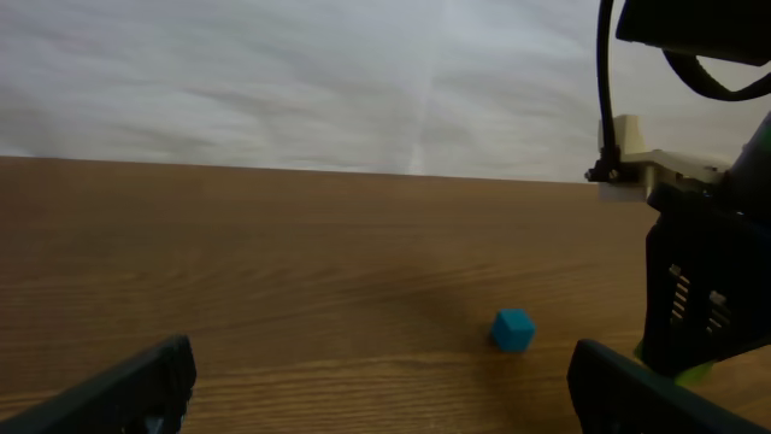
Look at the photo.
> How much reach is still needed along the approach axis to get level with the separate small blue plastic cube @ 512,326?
20.5 cm along the approach axis.
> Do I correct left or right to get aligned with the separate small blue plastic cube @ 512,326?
Hmm, right.
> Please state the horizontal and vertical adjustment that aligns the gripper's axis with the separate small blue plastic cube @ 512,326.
Shift 10.8 cm right and 16.8 cm down.
